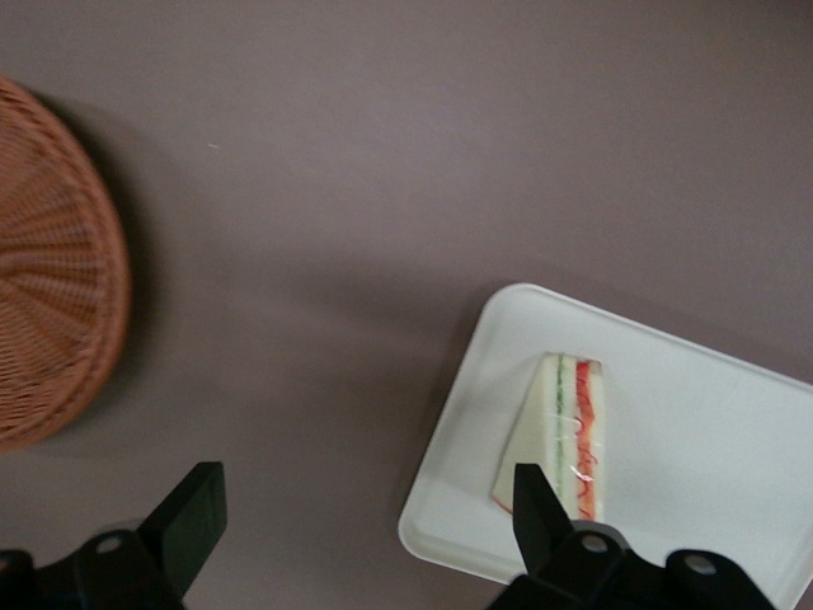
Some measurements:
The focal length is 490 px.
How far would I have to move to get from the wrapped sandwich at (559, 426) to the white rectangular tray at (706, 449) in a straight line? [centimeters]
About 16.1 centimeters, straight-line.
